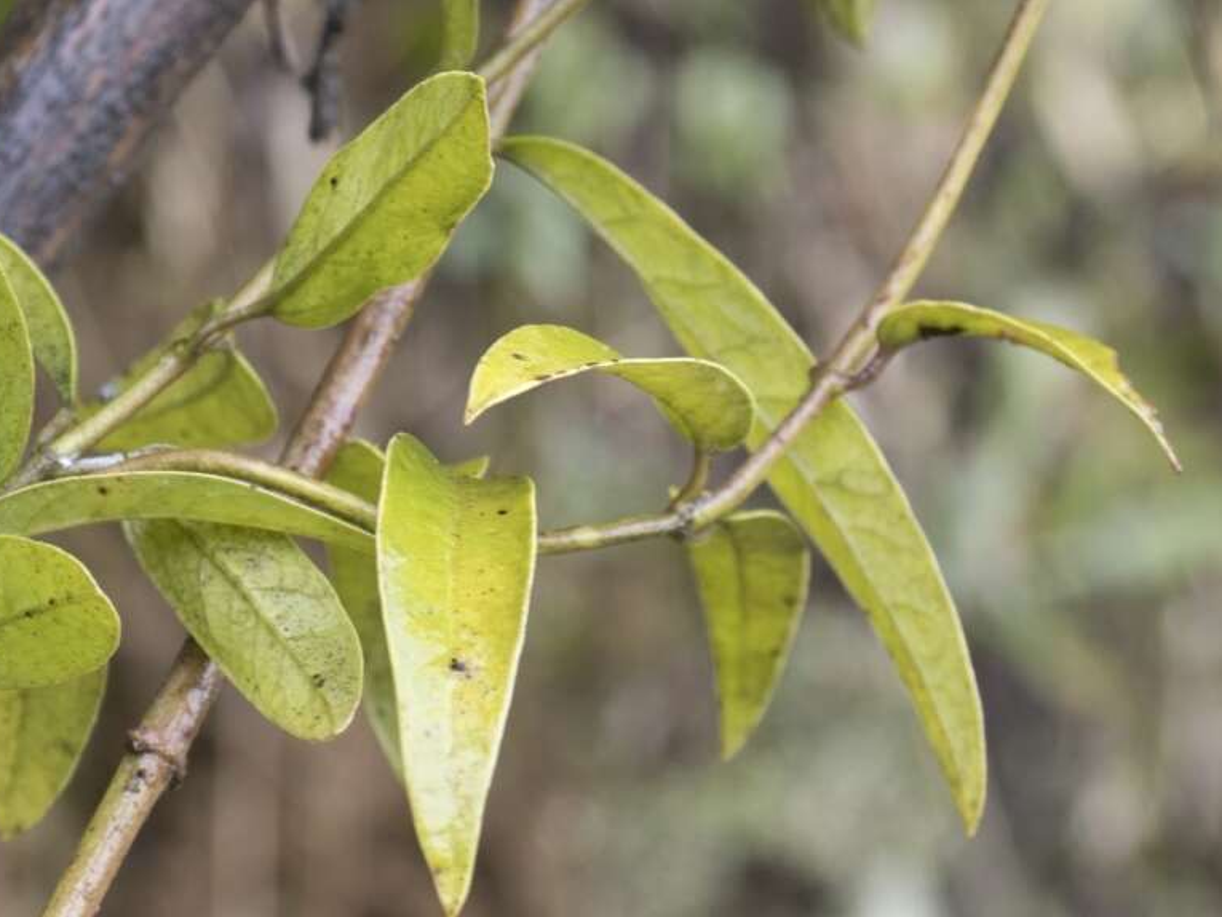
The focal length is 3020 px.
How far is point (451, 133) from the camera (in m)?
0.24
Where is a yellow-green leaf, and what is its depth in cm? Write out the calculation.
Position in the image: (812, 459)
Edges: (543, 138), (976, 825)
Size in pixels = sqrt((976 - 543)**2 + (825 - 138)**2) = 812 px
Physical size ~ 7.5 cm
Distance = focal length * physical size / size in pixels = 3020 * 7.5 / 812 = 27.9 cm
